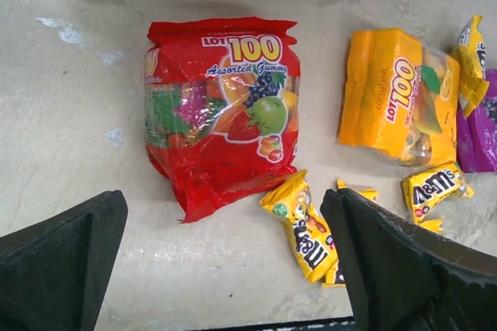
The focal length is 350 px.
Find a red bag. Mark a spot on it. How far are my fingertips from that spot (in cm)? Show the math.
Where the fingertips would meet: at (228, 197), depth ≈ 14.8 cm
Red bag: at (220, 62), depth ≈ 26.8 cm
Ahead = object depth - fingertip depth = 26.8 - 14.8 = 12.0 cm
Right of the fingertips ≈ -1.2 cm
Down from the fingertips ≈ -8.2 cm
Distance = √(ahead² + right² + down²) = √(12.0² + (-1.2)² + (-8.2)²) = 14.6 cm
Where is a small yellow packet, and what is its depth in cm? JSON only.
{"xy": [436, 183], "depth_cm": 46.8}
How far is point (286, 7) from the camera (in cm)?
38.3
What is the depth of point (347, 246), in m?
0.127
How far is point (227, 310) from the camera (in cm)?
36.6
